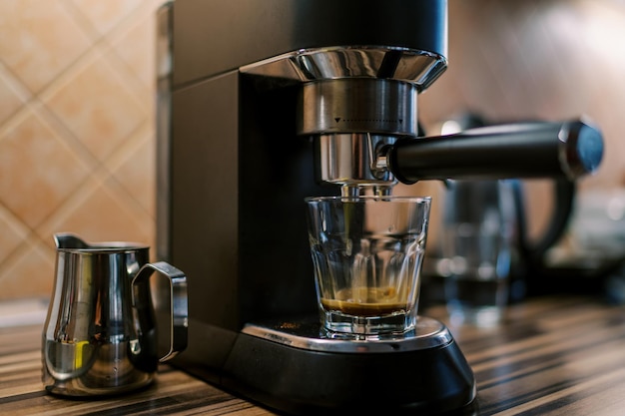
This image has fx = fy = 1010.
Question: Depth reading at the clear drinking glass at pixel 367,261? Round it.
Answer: 63 centimetres

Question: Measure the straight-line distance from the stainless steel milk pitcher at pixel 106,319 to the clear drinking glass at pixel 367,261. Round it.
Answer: 17 centimetres

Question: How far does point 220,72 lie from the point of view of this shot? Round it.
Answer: 69 centimetres

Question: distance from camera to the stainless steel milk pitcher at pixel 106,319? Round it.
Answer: 64 centimetres

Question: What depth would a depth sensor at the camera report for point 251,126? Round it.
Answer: 67 centimetres

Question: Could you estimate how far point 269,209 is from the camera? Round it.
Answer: 68 centimetres

